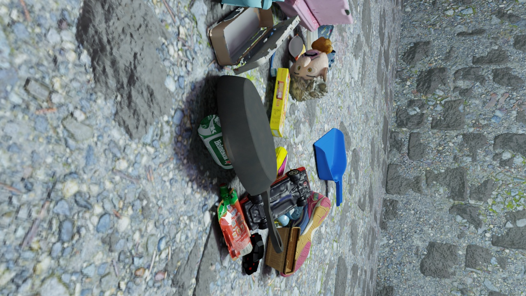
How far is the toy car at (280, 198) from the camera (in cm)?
83.7
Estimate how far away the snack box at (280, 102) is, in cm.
90.4
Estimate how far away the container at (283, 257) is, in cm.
93.2
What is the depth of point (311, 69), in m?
0.914
